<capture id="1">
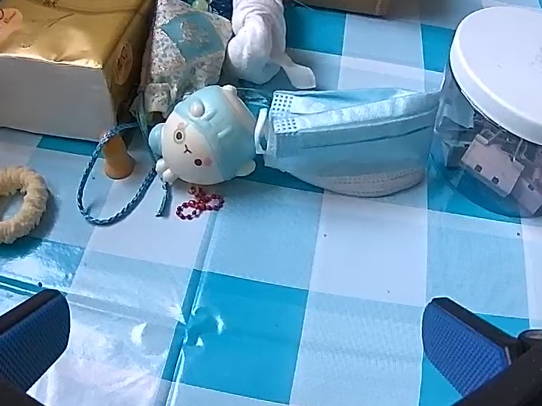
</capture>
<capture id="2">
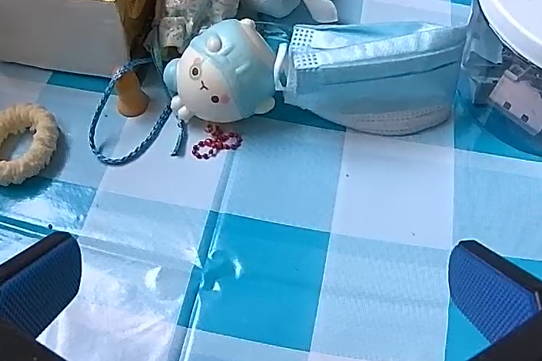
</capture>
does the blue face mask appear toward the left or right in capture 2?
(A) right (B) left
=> A
